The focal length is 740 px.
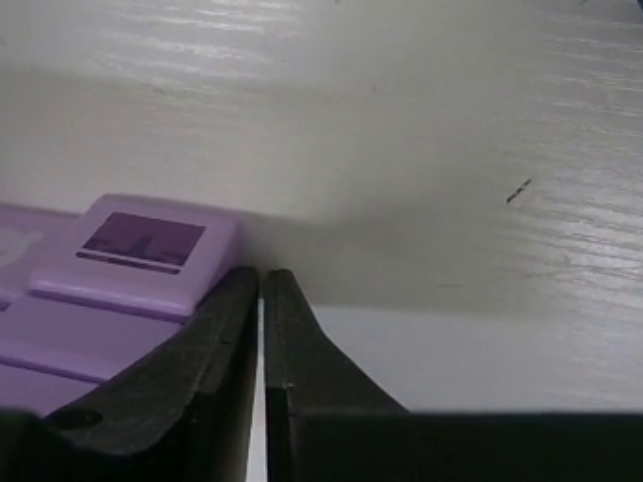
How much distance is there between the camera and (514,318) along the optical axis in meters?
0.148

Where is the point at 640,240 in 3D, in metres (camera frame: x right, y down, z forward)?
(0.058, 0.000, 0.136)

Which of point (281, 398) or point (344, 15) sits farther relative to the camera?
point (344, 15)

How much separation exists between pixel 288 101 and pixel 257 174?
0.053ft

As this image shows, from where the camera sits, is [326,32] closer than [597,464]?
No

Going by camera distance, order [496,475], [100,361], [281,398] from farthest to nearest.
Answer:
[100,361]
[281,398]
[496,475]

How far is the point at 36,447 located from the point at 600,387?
0.457ft

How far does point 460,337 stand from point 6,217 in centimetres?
9.6

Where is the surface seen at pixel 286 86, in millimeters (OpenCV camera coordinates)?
(-6, -28, 130)

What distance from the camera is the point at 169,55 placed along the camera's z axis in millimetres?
130

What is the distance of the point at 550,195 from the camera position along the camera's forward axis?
5.26 inches

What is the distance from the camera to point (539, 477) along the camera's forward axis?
0.110 ft

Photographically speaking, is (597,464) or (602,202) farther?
(602,202)

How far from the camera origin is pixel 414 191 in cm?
13.7

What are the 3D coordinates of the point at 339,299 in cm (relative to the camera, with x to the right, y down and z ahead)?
(0.3, 1.2, 15.2)

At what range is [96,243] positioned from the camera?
0.133 m

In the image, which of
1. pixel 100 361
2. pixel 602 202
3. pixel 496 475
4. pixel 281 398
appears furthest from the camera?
pixel 602 202

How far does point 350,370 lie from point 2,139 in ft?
0.303

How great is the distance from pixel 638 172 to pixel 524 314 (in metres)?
0.035

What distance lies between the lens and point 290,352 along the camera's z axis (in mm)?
99

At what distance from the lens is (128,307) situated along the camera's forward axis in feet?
0.402

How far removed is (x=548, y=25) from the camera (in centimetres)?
11.9

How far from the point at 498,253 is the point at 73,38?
0.292 ft
